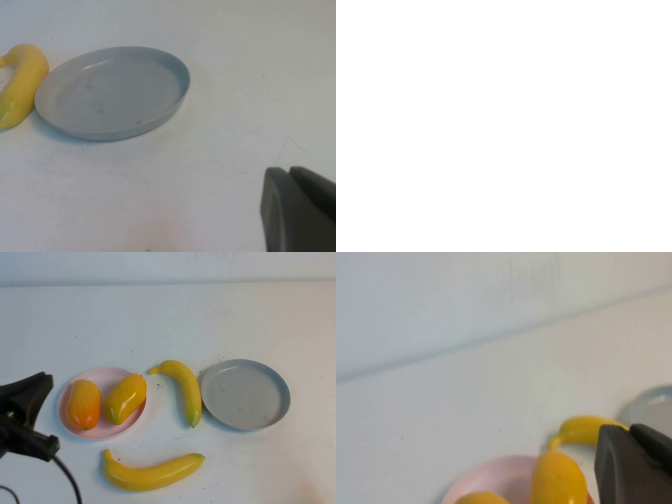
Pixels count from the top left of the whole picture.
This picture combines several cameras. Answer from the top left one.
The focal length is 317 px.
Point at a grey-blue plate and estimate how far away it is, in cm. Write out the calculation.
Location: (113, 92)
Edge pixels: (35, 101), (188, 86)
Apparent span = √((188 - 35)² + (101 - 86)²) = 154 px
True span ≈ 18.9 cm
Distance = focal length · true span / apparent span = 317 · 18.9 / 154 = 38.9 cm
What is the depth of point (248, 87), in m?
0.41
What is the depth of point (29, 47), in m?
0.46
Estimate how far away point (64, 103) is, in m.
0.41
